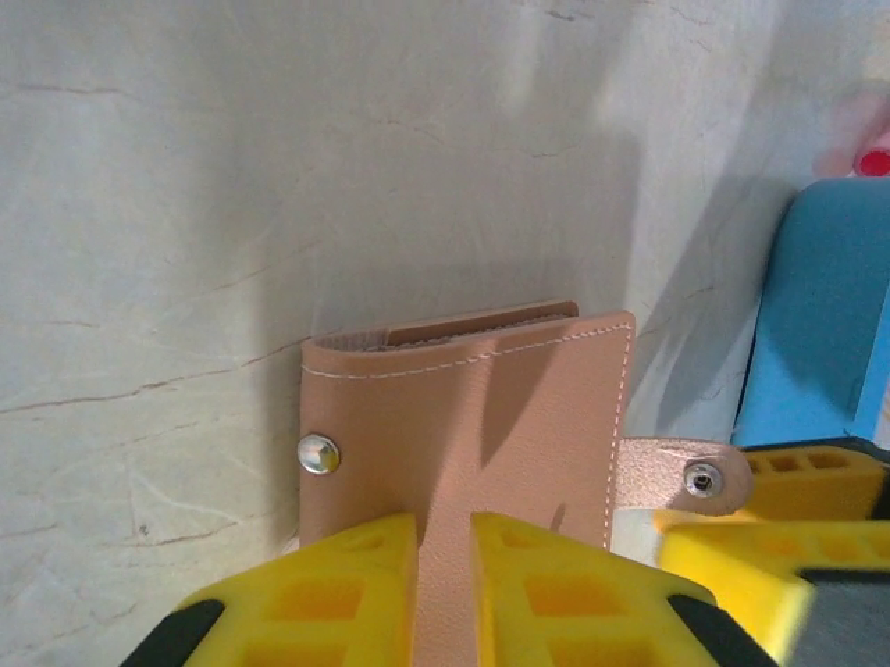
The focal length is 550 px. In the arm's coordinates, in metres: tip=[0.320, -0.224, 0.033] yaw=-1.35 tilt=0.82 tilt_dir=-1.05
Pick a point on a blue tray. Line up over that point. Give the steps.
Blue tray: at (821, 320)
Where the gripper would land: (437, 539)
Error right in the picture: about 0.210 m
Error up in the picture: about 0.007 m
Picture right, in the arm's axes = (cos(yaw), sin(yaw)) = (cos(-1.35), sin(-1.35)) = (0.219, -0.976)
Picture up, in the arm's axes = (-sin(yaw), cos(yaw)) = (0.976, 0.219)
Move = error right * picture right + error up * picture up = 0.210 * (0.219, -0.976) + 0.007 * (0.976, 0.219) = (0.053, -0.203) m
Goal = tip + move = (0.320, -0.224) + (0.053, -0.203) = (0.373, -0.427) m
Distance to move = sqrt(0.053^2 + (-0.203)^2) = 0.210 m
Lined up before moving (within 0.02 m)? 0.210 >= 0.02, so no
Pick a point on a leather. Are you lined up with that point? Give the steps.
Leather: at (466, 417)
Where the gripper would land: (437, 539)
Error right in the picture: about 0.005 m
Error up in the picture: about 0.021 m
Picture right, in the arm's axes = (cos(yaw), sin(yaw)) = (cos(-1.35), sin(-1.35)) = (0.219, -0.976)
Picture up, in the arm's axes = (-sin(yaw), cos(yaw)) = (0.976, 0.219)
Move = error right * picture right + error up * picture up = 0.005 * (0.219, -0.976) + 0.021 * (0.976, 0.219) = (0.022, 0.000) m
Goal = tip + move = (0.320, -0.224) + (0.022, 0.000) = (0.342, -0.224) m
Distance to move = sqrt(0.022^2 + 0.000^2) = 0.022 m
Lined up (within 0.02 m)? 0.022 >= 0.02, so no
